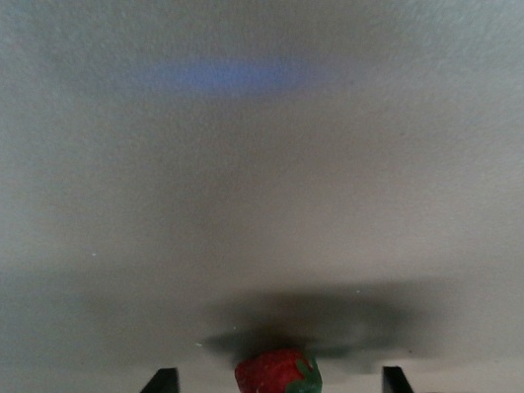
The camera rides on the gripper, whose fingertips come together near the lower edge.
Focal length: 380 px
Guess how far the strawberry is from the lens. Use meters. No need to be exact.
0.14 metres
